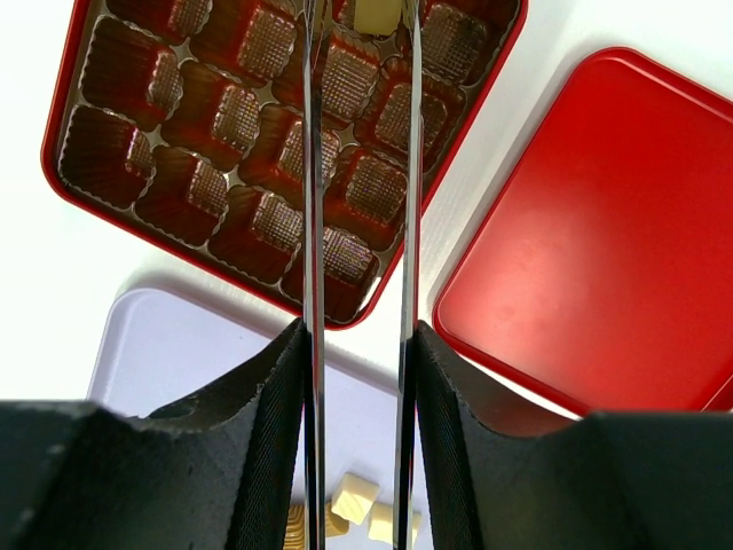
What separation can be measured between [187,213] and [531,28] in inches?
8.38

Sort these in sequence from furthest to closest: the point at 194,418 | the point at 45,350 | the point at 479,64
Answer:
the point at 45,350
the point at 479,64
the point at 194,418

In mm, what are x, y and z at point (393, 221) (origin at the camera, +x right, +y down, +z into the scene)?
(15, -31, 261)

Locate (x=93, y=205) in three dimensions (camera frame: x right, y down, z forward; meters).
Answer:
(-0.141, -0.035, 0.227)

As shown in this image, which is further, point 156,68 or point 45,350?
point 45,350

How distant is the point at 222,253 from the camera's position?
236 millimetres

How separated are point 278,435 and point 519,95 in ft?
0.725

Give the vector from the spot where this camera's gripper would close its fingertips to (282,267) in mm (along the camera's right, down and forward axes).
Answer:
(-45, -22, 103)

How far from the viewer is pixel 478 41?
0.232 m

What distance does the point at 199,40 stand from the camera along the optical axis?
212 millimetres

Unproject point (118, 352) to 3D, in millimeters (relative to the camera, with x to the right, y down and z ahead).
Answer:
(-176, 55, 314)

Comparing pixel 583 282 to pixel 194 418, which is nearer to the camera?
pixel 194 418

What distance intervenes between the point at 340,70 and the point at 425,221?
0.315 feet

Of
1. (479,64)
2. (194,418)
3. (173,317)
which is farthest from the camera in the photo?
(173,317)

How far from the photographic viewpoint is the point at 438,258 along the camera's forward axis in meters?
0.271

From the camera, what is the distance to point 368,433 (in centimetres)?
30.9

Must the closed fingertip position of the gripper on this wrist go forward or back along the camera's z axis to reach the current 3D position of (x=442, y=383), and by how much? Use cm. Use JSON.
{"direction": "back", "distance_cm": 5.5}

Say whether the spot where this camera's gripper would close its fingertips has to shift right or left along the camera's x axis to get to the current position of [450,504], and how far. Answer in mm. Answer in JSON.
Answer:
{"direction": "right", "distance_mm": 18}

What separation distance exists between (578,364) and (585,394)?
2.2cm

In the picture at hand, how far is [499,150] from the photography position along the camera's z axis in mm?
250

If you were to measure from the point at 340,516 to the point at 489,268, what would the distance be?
20.2 centimetres

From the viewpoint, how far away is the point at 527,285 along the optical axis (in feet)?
0.878

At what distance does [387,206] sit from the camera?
262 mm

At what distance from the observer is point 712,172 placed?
0.787 ft

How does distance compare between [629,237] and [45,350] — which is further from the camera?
[45,350]

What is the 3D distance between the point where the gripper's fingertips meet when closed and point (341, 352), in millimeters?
151

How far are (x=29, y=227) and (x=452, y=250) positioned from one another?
27.8cm
